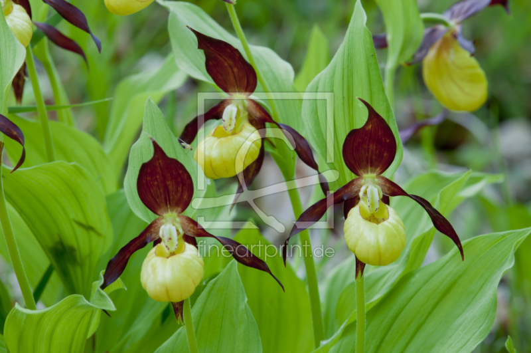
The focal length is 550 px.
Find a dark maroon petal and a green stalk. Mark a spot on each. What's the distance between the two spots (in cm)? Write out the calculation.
Dark maroon petal: pixel (227, 245), depth: about 22.2 cm
Green stalk: pixel (291, 192), depth: about 27.0 cm
Difference across the image: about 3.4 cm
Depth difference = 27.0 - 22.2 = 4.8 cm
Straight-line distance = sqrt(difference across the image^2 + depth difference^2) = sqrt(3.4^2 + 4.8^2) = 5.9 cm
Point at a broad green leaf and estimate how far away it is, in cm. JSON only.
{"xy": [64, 219], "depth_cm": 27.4}
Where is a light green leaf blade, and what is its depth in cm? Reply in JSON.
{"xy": [146, 154], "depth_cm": 22.4}
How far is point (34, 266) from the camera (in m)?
0.339
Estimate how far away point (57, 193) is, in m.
0.266
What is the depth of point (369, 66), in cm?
22.5
